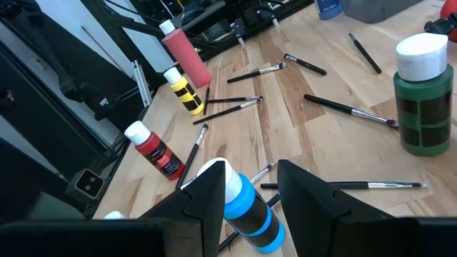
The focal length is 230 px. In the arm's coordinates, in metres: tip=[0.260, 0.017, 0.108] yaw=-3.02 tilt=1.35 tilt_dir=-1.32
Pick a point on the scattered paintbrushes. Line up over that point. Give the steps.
Scattered paintbrushes: at (350, 109)
Spot straight below the gripper: below the picture
Offset right in the picture ≈ 0.083 m
Offset up in the picture ≈ 0.157 m
Picture right, in the arm's axes = (cos(yaw), sin(yaw)) = (cos(-3.02), sin(-3.02)) = (-0.993, -0.121)
Picture up, in the arm's axes = (-sin(yaw), cos(yaw)) = (0.121, -0.993)
Move = offset right · picture right + offset up · picture up = 0.083 · (-0.993, -0.121) + 0.157 · (0.121, -0.993) = (-0.063, -0.166) m
New position = tip + move = (0.260, 0.017) + (-0.063, -0.166) = (0.197, -0.149) m
Distance to move = √((-0.063)² + (-0.166)²) = 0.178 m
Lined up before the move (within 0.02 m)? 0.178 ≥ 0.02, so no
